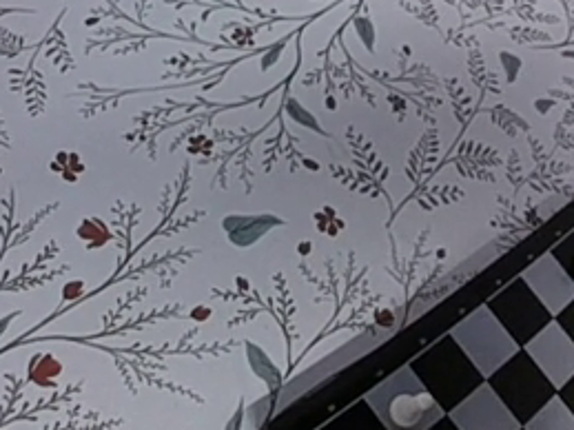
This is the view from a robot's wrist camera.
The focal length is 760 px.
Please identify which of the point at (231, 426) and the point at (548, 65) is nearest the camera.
That would be the point at (231, 426).
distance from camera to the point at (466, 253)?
Approximately 430 mm.
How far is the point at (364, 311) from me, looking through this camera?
It's roughly 390 mm from the lens.
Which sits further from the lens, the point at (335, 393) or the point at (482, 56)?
The point at (482, 56) is further away.
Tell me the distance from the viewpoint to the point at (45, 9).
418 mm from the camera.
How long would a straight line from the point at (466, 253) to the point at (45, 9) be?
Looks like 284 mm.
